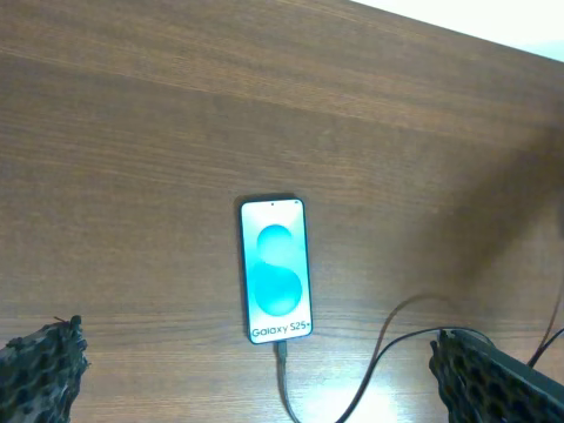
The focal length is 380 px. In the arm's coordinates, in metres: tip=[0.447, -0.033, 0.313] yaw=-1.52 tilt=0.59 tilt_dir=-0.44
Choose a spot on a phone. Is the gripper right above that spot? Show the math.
Phone: at (272, 217)
Going straight down, the gripper lands at: (173, 261)
Gap right in the image ≈ 0.106 m
Gap up in the image ≈ 0.048 m
Image right, in the arm's axes = (cos(yaw), sin(yaw)) = (cos(-1.52), sin(-1.52)) = (0.051, -0.999)
Image up, in the arm's axes = (-sin(yaw), cos(yaw)) = (0.999, 0.051)
Move = gap right × image right + gap up × image up = 0.106 × (0.051, -0.999) + 0.048 × (0.999, 0.051) = (0.053, -0.103) m
Goal = tip + move = (0.447, -0.033) + (0.053, -0.103) = (0.500, -0.136) m
Distance to move = √(0.053² + (-0.103)²) = 0.116 m
Lined up (within 0.02 m)? 0.116 ≥ 0.02, so no
